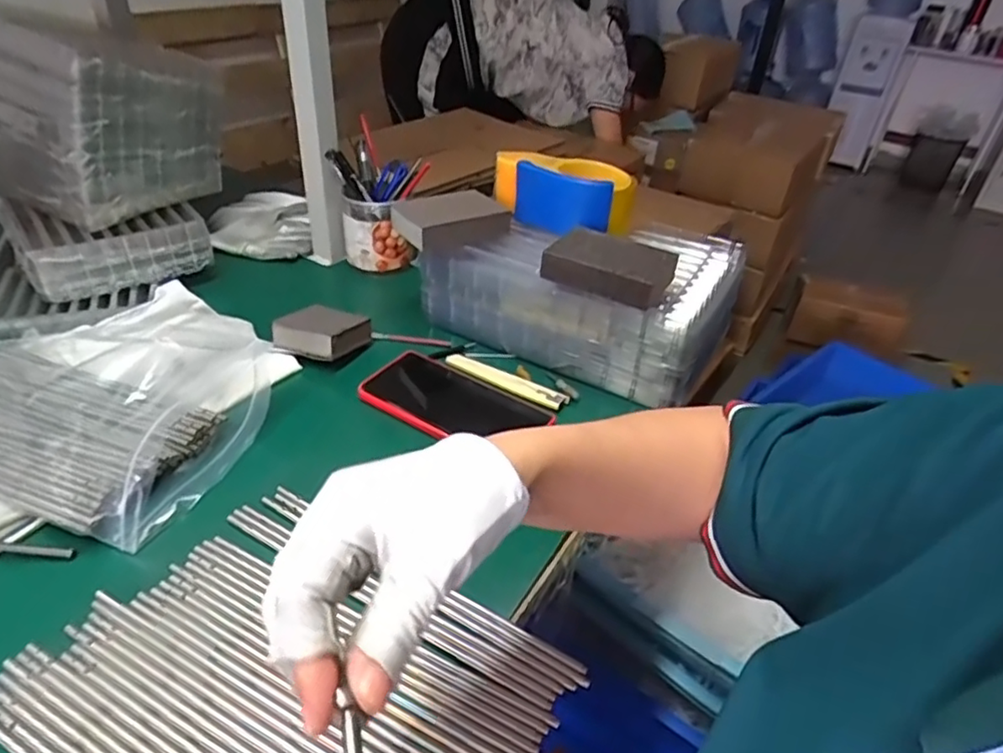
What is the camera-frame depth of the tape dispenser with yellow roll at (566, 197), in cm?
66.2
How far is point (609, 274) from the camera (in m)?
0.537
